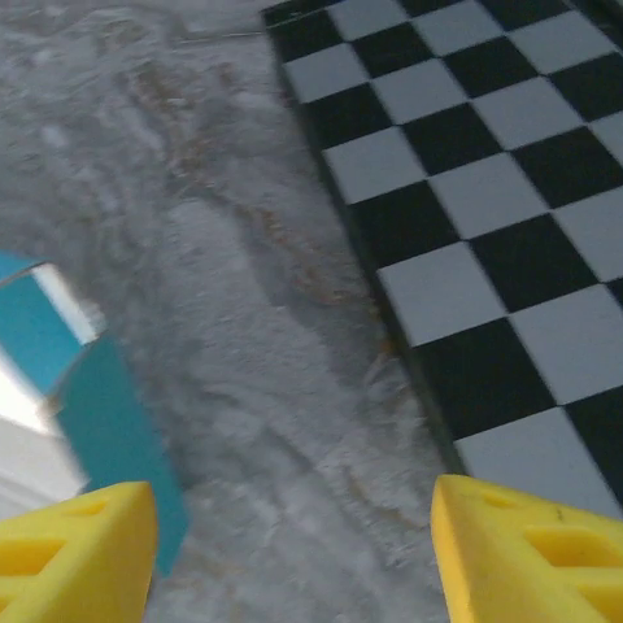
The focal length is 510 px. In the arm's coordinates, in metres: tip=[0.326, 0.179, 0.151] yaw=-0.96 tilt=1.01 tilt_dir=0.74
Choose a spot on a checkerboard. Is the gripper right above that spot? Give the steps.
Checkerboard: at (508, 146)
Spot straight below the gripper: (356, 567)
Error right in the image ≈ 0.091 m
Error up in the image ≈ 0.175 m
Image right, in the arm's axes = (cos(yaw), sin(yaw)) = (cos(-0.96), sin(-0.96)) = (0.574, -0.819)
Image up, in the arm's axes = (-sin(yaw), cos(yaw)) = (0.819, 0.574)
Move = error right · image right + error up · image up = 0.091 · (0.574, -0.819) + 0.175 · (0.819, 0.574) = (0.196, 0.026) m
Target = tip + move = (0.326, 0.179) + (0.196, 0.026) = (0.522, 0.205) m
Distance to move = √(0.196² + 0.026²) = 0.198 m
Lined up (within 0.02 m)? 0.198 ≥ 0.02, so no
